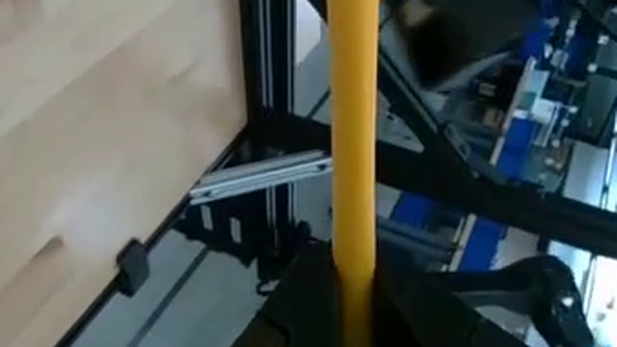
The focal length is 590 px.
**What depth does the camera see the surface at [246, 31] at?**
Depth: 53.3 cm.

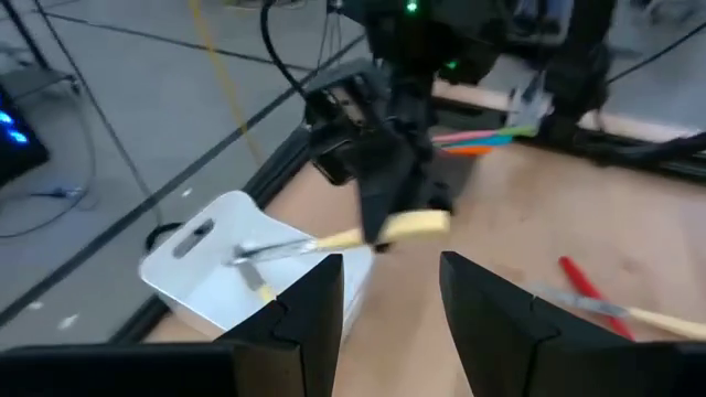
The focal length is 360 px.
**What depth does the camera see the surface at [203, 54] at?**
Depth: 275.8 cm.

